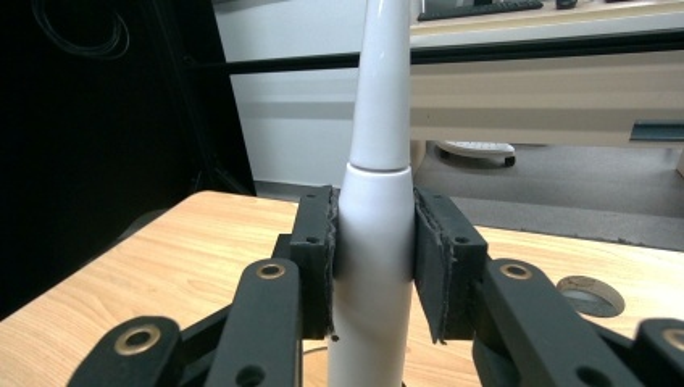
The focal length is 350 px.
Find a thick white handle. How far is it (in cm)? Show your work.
Location: (371, 242)
Edges: (341, 192), (412, 196)
Size in pixels = √((412 − 341)² + (196 − 192)²) = 71 px
True size ≈ 1.9 cm
Depth = focal length × true size ÷ size in pixels = 350 × 1.9 ÷ 71 = 9.4 cm
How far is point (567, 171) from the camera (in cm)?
155.9
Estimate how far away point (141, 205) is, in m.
1.317
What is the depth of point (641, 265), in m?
0.326
